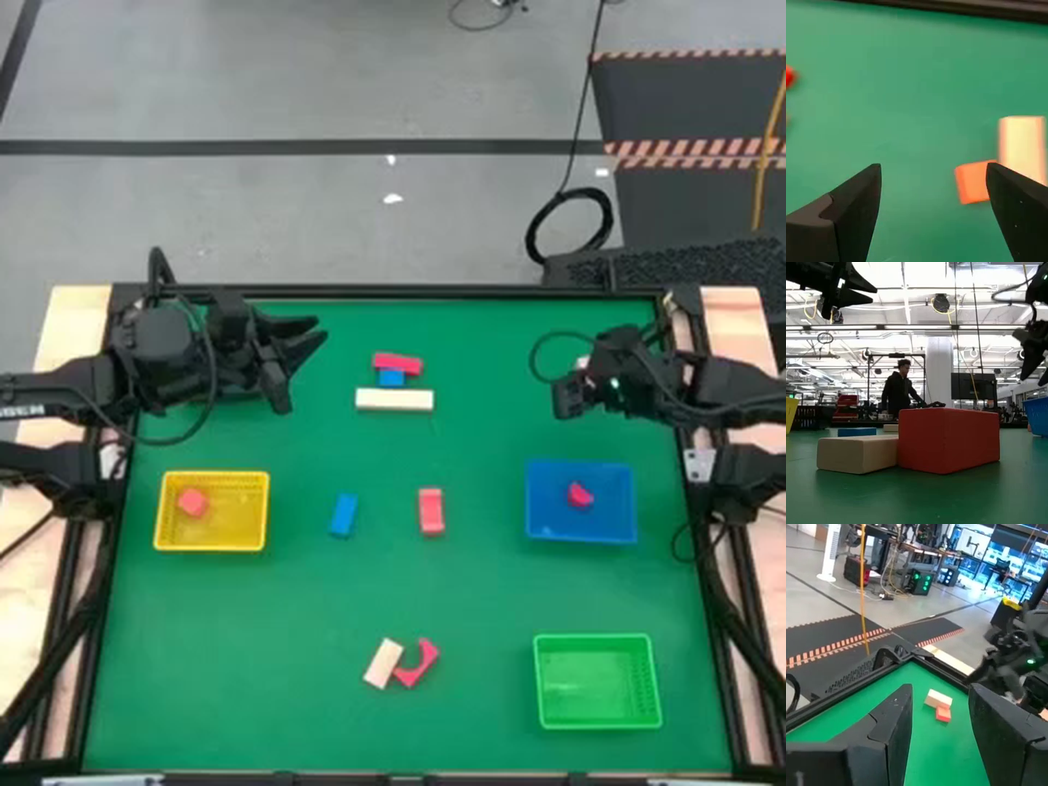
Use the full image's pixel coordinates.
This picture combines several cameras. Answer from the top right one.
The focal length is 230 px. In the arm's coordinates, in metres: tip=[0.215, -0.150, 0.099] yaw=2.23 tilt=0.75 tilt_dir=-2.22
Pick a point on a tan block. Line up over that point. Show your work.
Tan block: at (1024, 145)
Going straight down, the gripper lands at: (950, 194)
Offset right in the picture ≈ 0.062 m
Offset up in the picture ≈ 0.034 m
Picture right, in the arm's axes = (cos(yaw), sin(yaw)) = (cos(2.23), sin(2.23)) = (-0.612, 0.790)
Picture up, in the arm's axes = (-sin(yaw), cos(yaw)) = (-0.790, -0.612)
Move = offset right · picture right + offset up · picture up = 0.062 · (-0.612, 0.790) + 0.034 · (-0.790, -0.612) = (-0.065, 0.028) m
Goal = tip + move = (0.215, -0.150) + (-0.065, 0.028) = (0.150, -0.122) m
Length of the move = √((-0.065)² + 0.028²) = 0.071 m
Already lined up (within 0.02 m)? 0.071 ≥ 0.02, so no
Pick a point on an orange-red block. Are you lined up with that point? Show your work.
Orange-red block: at (974, 181)
Going straight down, the gripper lands at: (950, 194)
Offset right in the picture ≈ 0.021 m
Offset up in the picture ≈ 0.008 m
Picture right, in the arm's axes = (cos(yaw), sin(yaw)) = (cos(2.23), sin(2.23)) = (-0.612, 0.790)
Picture up, in the arm's axes = (-sin(yaw), cos(yaw)) = (-0.790, -0.612)
Move = offset right · picture right + offset up · picture up = 0.021 · (-0.612, 0.790) + 0.008 · (-0.790, -0.612) = (-0.019, 0.012) m
Goal = tip + move = (0.215, -0.150) + (-0.019, 0.012) = (0.196, -0.138) m
Length of the move = √((-0.019)² + 0.012²) = 0.022 m
Lined up (within 0.02 m)? 0.022 ≥ 0.02, so no
